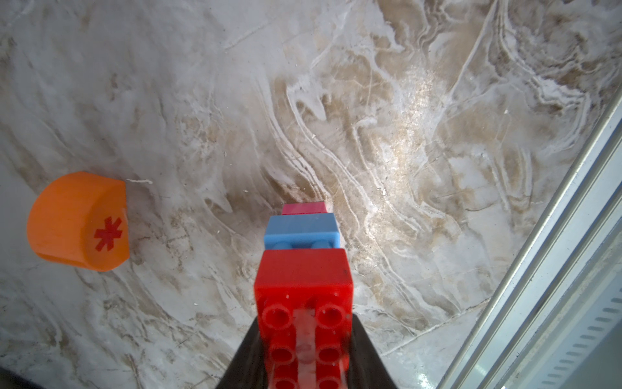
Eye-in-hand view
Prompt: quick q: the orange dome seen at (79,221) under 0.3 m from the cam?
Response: Yes.

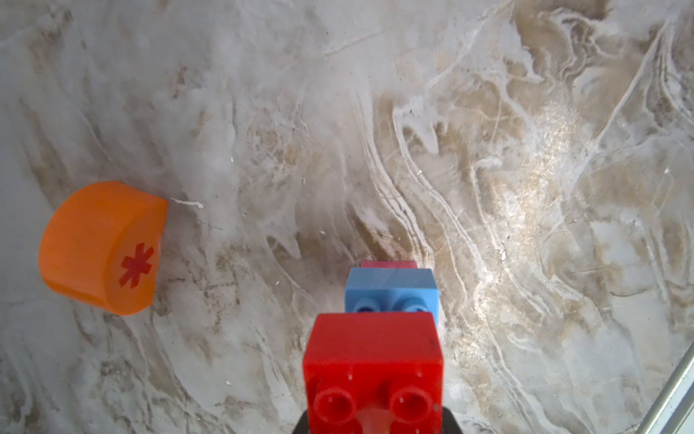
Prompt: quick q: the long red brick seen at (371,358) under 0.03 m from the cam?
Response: No.

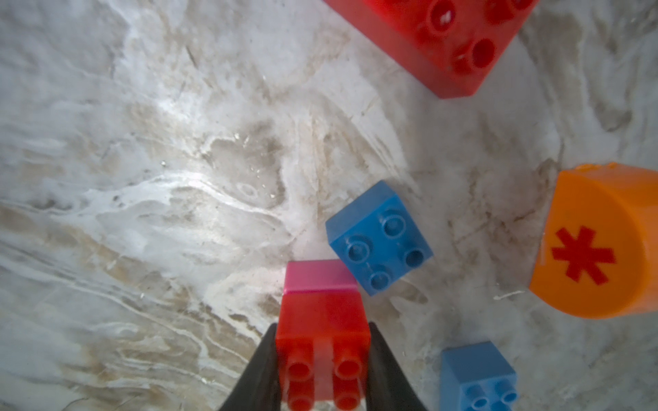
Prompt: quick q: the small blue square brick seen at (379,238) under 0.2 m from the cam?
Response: Yes.

